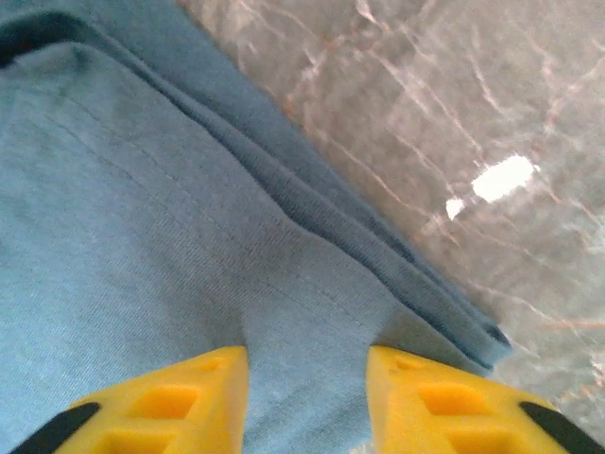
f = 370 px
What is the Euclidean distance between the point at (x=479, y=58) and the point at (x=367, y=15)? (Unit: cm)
About 2.1 cm.
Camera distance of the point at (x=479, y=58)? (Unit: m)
Depth: 0.065 m.
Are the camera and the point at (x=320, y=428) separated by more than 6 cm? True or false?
True
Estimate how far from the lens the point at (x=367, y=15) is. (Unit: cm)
That's 6.3 cm.
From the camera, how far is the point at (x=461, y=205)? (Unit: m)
About 0.077 m.
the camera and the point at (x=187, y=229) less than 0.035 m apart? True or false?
False
